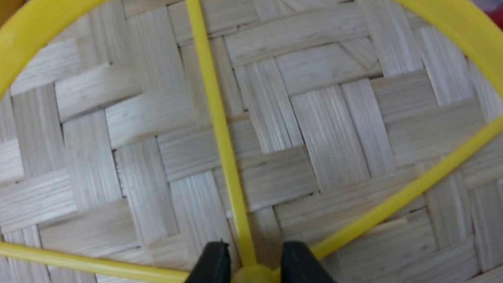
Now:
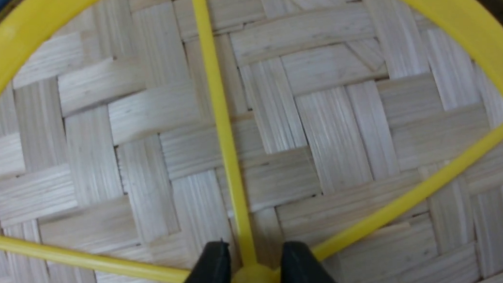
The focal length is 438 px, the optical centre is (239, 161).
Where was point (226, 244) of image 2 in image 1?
on the gripper
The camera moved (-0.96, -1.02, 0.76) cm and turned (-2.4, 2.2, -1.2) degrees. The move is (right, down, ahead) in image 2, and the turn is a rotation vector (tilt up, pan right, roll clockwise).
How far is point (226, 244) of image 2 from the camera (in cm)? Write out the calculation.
Match in image 1: it moves with the camera, so can't triangulate
Depth by eye ≈ 11.2 cm
